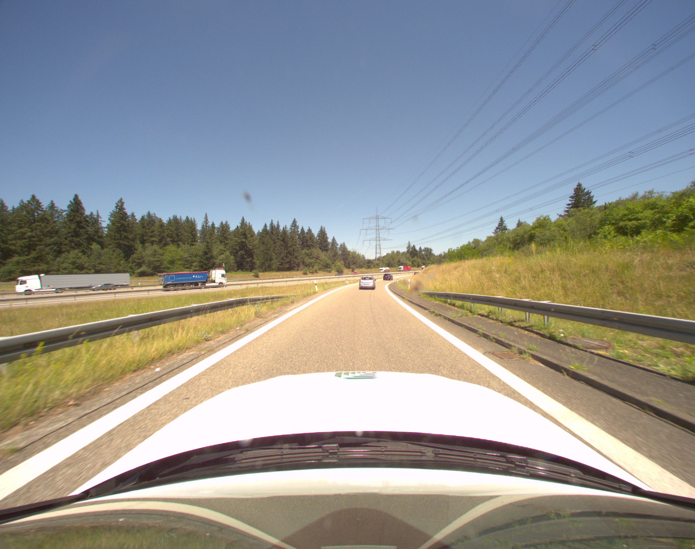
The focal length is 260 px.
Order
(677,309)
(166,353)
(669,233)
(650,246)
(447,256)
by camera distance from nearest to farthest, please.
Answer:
(166,353) → (677,309) → (650,246) → (669,233) → (447,256)

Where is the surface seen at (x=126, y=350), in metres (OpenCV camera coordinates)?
(-3.83, 1.29, 4.41)

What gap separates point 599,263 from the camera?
10162mm

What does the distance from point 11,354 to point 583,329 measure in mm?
10030

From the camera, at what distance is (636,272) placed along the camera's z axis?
8251mm

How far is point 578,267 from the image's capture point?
1043 centimetres

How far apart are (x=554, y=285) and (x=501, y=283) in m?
3.73

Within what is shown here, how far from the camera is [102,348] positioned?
4.48 m

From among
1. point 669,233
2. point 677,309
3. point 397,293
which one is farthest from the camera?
point 397,293

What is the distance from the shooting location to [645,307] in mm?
6318

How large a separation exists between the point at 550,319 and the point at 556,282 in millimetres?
3933

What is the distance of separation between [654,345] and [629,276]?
427cm

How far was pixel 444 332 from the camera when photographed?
730cm

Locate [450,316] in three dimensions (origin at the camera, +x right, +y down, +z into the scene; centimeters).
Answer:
(342, 148, 902)

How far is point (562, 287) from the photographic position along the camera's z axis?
9.84 meters

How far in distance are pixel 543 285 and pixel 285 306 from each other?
38.0ft

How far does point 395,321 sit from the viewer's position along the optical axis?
347 inches

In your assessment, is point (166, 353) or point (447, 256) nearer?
point (166, 353)

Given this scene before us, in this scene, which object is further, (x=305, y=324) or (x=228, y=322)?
(x=305, y=324)

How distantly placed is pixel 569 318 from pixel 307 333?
5.84 metres

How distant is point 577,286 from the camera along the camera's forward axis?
9060 millimetres

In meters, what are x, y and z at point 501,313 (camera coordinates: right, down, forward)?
(4.67, 1.24, 8.12)

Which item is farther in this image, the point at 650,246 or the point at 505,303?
the point at 650,246
